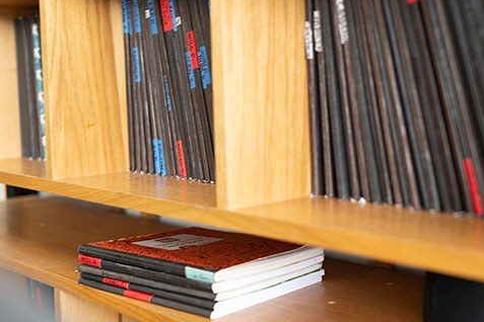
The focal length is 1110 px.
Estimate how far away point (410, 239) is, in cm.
123.6
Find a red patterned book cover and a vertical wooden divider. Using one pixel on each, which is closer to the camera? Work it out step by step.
Red patterned book cover: at (200, 252), depth ≈ 164.4 cm
Vertical wooden divider: at (259, 70), depth ≈ 145.5 cm
Comparison: 145.5 < 164.4
Answer: vertical wooden divider
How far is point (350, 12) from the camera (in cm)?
142.7
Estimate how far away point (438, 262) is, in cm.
120.9
